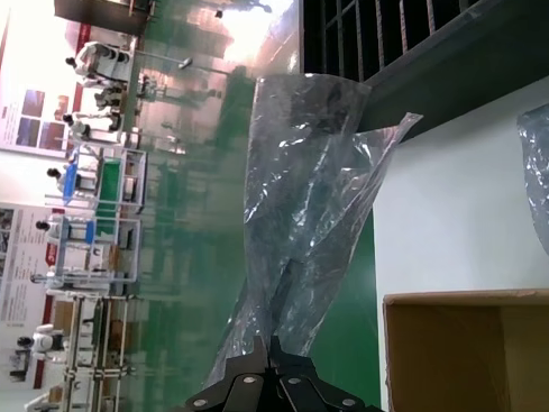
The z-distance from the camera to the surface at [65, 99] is 6.93 metres.
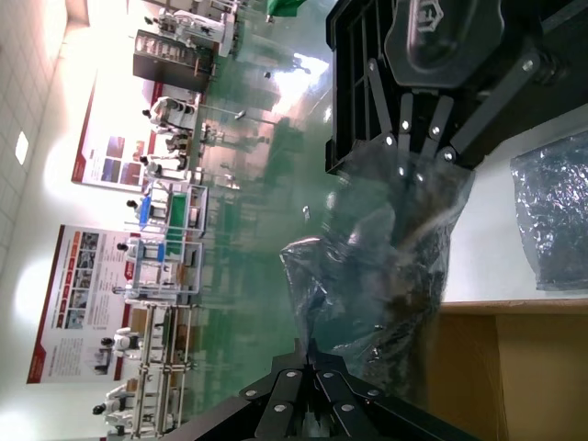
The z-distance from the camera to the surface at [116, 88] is 7.20 metres.
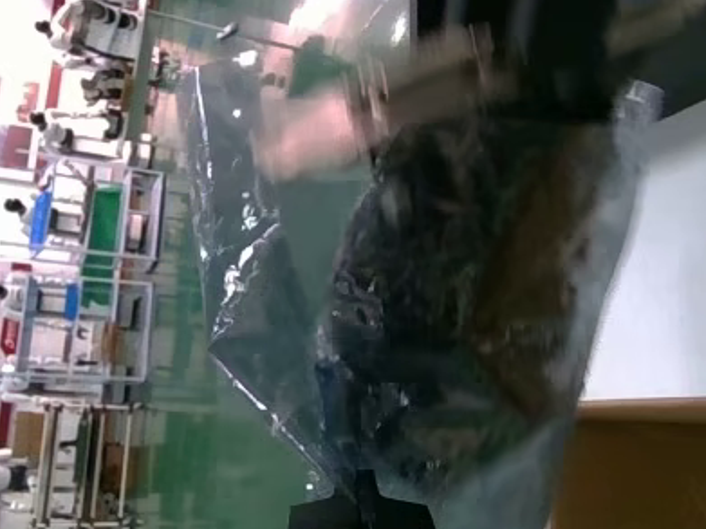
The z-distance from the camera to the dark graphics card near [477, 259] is 0.17 metres.
